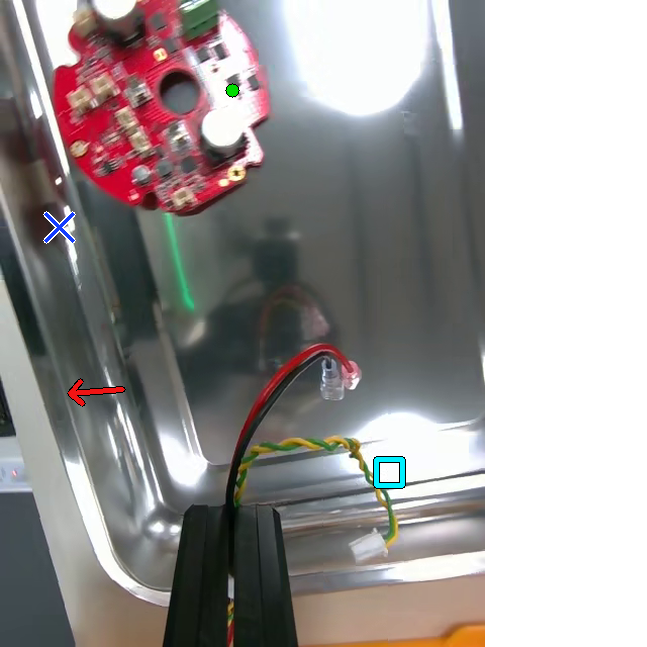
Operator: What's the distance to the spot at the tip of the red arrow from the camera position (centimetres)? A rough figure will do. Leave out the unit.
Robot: 18
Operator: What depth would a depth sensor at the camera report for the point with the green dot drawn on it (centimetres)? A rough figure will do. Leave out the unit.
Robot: 17
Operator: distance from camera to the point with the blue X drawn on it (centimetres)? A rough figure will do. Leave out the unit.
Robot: 19
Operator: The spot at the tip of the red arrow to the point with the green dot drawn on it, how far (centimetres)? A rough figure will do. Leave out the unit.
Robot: 15
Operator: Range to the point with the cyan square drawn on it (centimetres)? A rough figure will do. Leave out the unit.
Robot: 20
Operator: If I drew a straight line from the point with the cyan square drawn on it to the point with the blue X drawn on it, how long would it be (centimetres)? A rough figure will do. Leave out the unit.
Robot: 20
